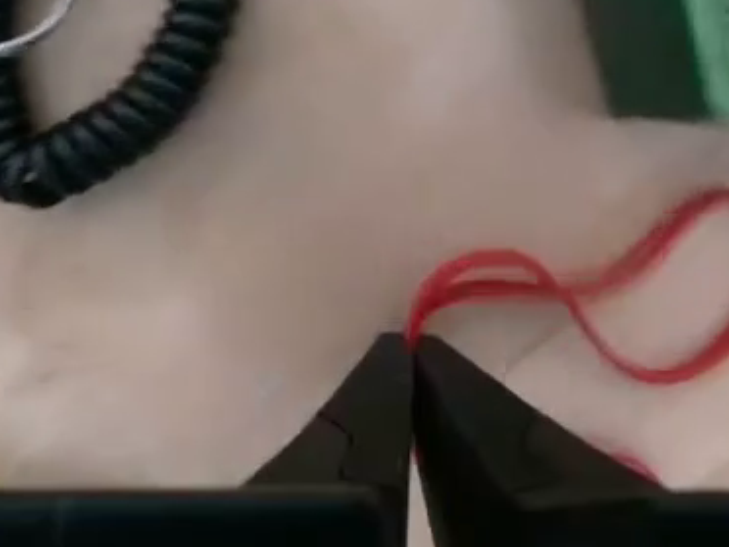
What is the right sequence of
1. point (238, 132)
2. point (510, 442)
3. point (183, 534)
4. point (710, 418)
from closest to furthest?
point (183, 534) → point (510, 442) → point (238, 132) → point (710, 418)

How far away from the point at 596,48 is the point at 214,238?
0.217ft

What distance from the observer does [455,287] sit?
4.18 inches

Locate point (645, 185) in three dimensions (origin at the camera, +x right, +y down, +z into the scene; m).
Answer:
(0.047, -0.015, 0.105)

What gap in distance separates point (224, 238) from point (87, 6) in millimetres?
38

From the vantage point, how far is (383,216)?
102 mm

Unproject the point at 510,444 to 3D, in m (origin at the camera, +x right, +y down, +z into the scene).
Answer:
(0.015, 0.018, 0.068)

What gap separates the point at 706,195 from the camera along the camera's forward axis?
10.7 centimetres

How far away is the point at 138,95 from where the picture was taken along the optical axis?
86 millimetres

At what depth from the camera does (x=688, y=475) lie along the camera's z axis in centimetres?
12.3

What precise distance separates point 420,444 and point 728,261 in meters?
0.06

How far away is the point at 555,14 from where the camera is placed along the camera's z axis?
9.6 cm

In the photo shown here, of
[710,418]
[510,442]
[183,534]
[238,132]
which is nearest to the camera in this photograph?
[183,534]

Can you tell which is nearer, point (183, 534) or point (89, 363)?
point (183, 534)

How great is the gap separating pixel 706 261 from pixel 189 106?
0.09 metres

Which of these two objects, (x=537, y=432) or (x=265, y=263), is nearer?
(x=537, y=432)

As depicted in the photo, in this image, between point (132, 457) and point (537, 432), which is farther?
point (132, 457)

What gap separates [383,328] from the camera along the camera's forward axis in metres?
0.11

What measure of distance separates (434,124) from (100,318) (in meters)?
0.06

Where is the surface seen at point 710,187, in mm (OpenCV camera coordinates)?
(58, -15, 107)

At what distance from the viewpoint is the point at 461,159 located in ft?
0.33

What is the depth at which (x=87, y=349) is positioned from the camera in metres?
0.10

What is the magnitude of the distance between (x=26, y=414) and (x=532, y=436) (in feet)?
0.27
